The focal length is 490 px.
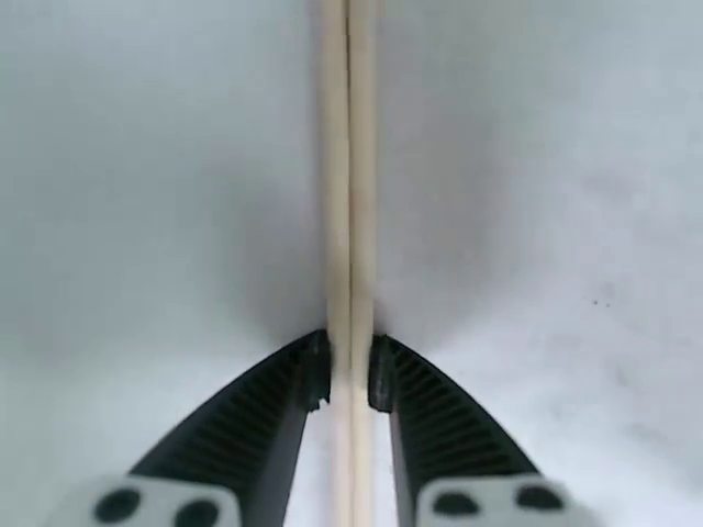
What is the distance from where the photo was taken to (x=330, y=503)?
5.53 inches

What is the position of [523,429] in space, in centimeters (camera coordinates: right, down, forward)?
(4.6, 4.8, 14.3)

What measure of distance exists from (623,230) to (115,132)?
0.415 ft

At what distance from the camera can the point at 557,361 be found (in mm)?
137

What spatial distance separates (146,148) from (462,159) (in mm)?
75

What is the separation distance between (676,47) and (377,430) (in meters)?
0.119

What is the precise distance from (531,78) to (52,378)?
0.143 meters

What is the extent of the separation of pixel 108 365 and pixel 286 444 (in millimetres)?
61

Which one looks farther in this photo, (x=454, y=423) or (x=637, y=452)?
(x=637, y=452)

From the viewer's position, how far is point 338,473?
137 millimetres

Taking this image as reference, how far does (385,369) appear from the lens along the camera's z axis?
0.114 meters

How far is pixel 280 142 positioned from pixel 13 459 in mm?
115

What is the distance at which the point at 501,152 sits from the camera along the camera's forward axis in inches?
4.74

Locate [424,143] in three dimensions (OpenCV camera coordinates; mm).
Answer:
(15, -29, 119)

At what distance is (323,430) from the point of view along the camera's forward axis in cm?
13.4

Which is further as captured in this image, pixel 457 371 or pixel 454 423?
pixel 457 371

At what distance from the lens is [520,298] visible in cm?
13.1

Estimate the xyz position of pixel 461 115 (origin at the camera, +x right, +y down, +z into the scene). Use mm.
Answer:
(23, -35, 118)

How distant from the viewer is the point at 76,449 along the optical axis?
0.450 ft

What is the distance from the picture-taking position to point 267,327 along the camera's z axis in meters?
0.131

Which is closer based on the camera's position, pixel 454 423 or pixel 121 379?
pixel 454 423
